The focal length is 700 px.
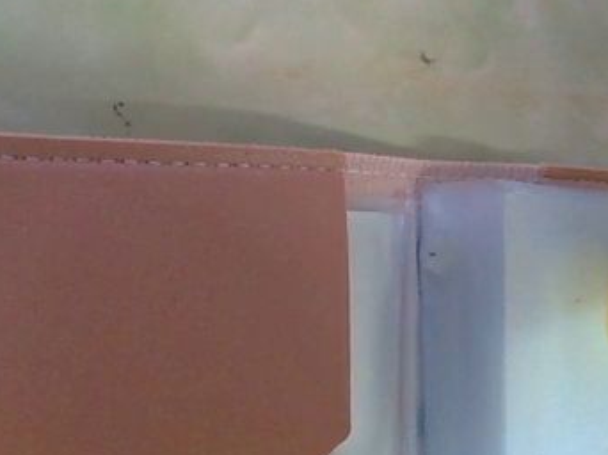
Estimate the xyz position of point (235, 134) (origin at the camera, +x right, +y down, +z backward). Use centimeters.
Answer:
(-1.0, -1.4, -10.6)

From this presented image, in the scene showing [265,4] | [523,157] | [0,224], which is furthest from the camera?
[523,157]

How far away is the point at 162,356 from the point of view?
93mm

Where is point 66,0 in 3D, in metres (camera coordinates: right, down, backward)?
(-0.032, -0.031, -0.097)

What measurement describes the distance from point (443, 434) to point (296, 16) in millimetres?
72

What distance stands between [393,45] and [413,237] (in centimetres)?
3.2

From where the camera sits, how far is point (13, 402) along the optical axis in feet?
0.28

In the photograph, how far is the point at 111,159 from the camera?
0.09 metres

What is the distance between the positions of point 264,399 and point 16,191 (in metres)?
0.04

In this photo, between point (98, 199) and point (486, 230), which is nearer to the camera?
point (98, 199)

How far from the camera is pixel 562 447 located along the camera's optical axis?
12.0cm

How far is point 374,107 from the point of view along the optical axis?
11.7 cm

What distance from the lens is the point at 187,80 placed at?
0.340ft

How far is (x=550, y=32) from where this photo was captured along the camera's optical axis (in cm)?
13.5

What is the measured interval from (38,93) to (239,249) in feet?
0.11

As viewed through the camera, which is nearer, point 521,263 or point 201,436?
point 201,436

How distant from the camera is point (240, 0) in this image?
0.11m

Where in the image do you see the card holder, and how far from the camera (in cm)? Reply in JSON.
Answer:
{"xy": [134, 384], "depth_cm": 9.2}
